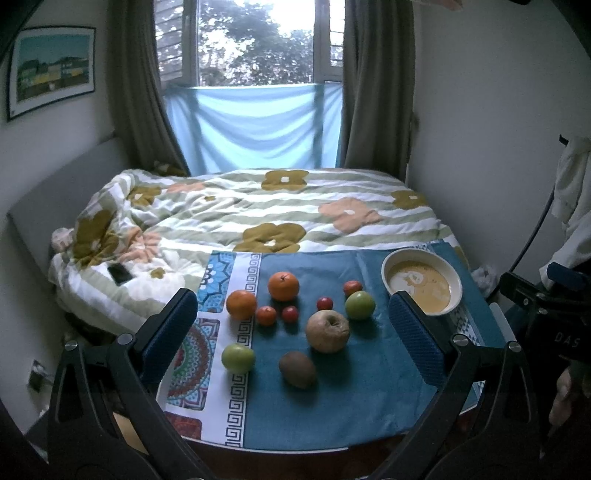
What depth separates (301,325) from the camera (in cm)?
38.8

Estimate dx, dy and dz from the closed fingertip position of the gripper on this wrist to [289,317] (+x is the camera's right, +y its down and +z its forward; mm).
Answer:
(-8, 126, 252)

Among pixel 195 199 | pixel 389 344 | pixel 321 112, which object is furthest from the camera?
pixel 321 112

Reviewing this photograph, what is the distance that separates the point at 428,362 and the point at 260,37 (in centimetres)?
181.9

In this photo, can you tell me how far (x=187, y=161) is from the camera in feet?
5.335

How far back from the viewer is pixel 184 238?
2.995ft

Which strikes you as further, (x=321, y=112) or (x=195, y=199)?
(x=321, y=112)

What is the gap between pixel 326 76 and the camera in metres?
1.386

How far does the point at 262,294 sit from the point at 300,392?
217 millimetres

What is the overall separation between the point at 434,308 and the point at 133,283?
3.013ft

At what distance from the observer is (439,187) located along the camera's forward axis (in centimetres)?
117.9

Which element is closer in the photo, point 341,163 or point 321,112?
point 321,112

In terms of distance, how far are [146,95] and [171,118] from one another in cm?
29.9

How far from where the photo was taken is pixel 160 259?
0.799 m

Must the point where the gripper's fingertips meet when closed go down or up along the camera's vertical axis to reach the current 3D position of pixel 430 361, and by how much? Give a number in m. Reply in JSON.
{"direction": "down", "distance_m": 0.019}

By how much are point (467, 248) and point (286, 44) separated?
174.4cm

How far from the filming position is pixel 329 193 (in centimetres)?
120.4

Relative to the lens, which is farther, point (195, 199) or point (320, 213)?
point (195, 199)

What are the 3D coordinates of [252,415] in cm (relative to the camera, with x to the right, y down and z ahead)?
(-6.2, 27.7, 24.4)

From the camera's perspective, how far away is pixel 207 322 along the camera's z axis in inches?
15.10

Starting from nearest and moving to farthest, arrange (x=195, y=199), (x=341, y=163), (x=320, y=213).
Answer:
(x=320, y=213)
(x=195, y=199)
(x=341, y=163)

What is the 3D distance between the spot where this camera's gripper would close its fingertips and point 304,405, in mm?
267

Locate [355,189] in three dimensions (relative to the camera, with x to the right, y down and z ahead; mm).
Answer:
(343, -207, 1235)

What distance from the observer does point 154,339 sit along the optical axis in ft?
0.223

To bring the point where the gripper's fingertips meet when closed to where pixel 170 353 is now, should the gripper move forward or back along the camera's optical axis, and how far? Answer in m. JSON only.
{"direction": "back", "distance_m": 0.054}

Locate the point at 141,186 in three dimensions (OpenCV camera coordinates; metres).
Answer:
(-0.962, -0.253, 1.181)

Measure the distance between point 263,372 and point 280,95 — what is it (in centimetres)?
163.2
